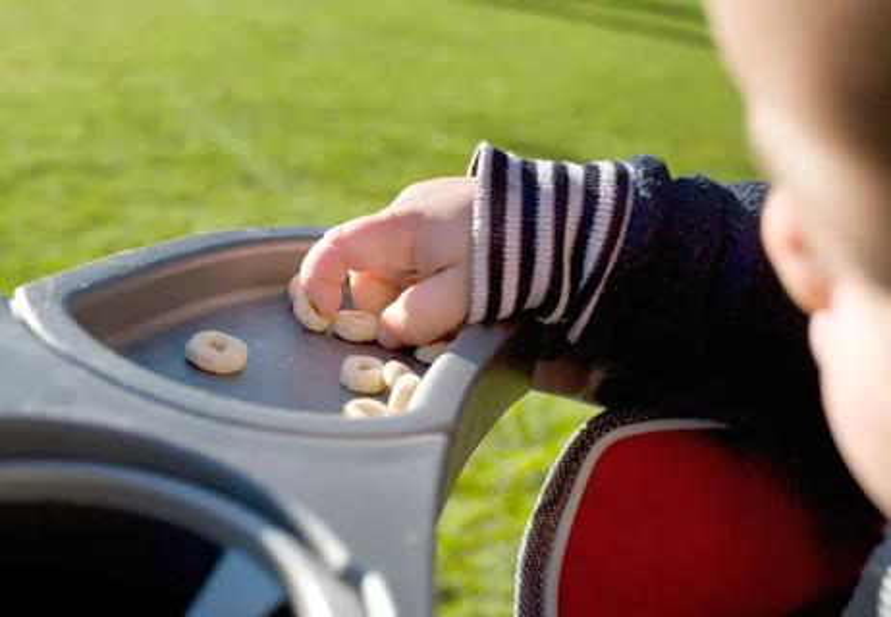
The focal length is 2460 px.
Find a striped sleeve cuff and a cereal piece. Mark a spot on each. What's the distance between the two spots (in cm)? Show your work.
Striped sleeve cuff: at (544, 236), depth ~ 64.2 cm
Cereal piece: at (216, 351), depth ~ 61.5 cm
Gap across the image ~ 8.8 cm
Depth gap = 64.2 - 61.5 = 2.7 cm
Total distance = sqrt(gap across the image**2 + depth gap**2) = sqrt(8.8**2 + 2.7**2) = 9.2 cm
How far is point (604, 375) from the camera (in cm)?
67.6
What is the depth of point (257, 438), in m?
0.544
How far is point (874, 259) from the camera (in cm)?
50.4
